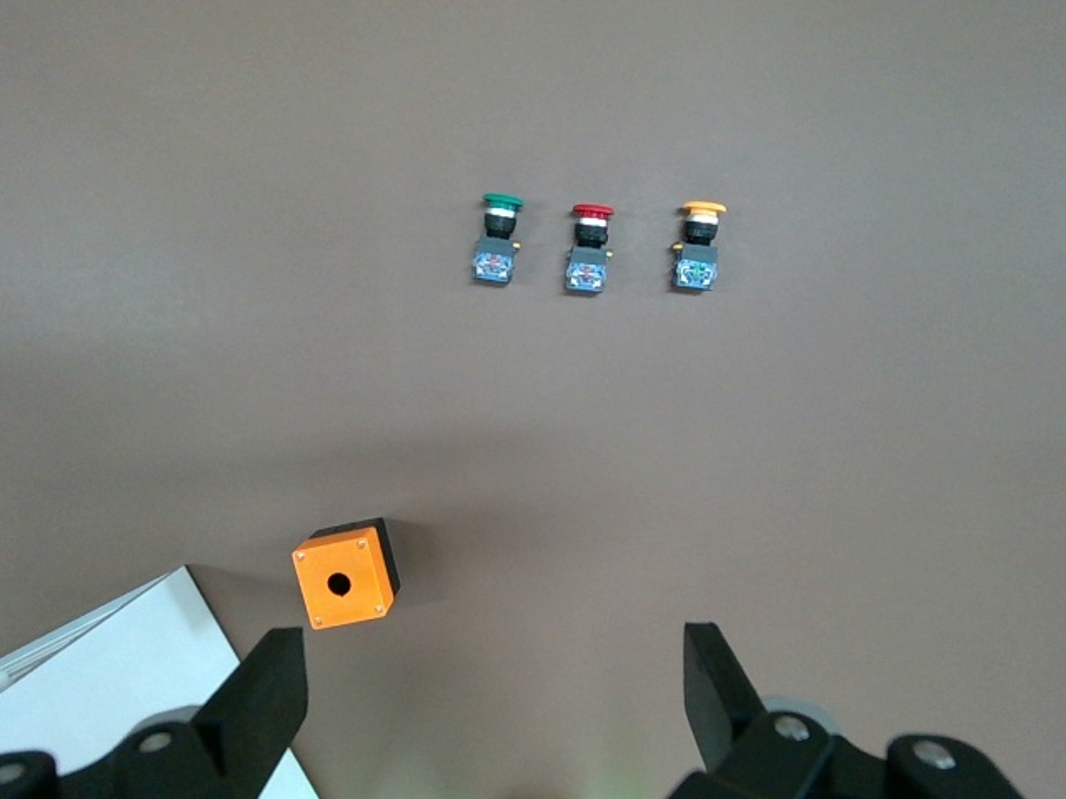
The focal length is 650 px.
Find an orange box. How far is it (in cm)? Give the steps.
Position in the image: (345, 566)
Opposite edges: (300, 586), (394, 562)
Apparent size = sqrt((394 - 300)**2 + (586 - 562)**2) = 97 px
Actual size ~ 8.8 cm
Depth = focal length * actual size / apparent size = 650 * 8.8 / 97 = 59.0 cm
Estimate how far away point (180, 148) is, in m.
0.604
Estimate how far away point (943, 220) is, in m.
0.602
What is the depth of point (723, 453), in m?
0.634
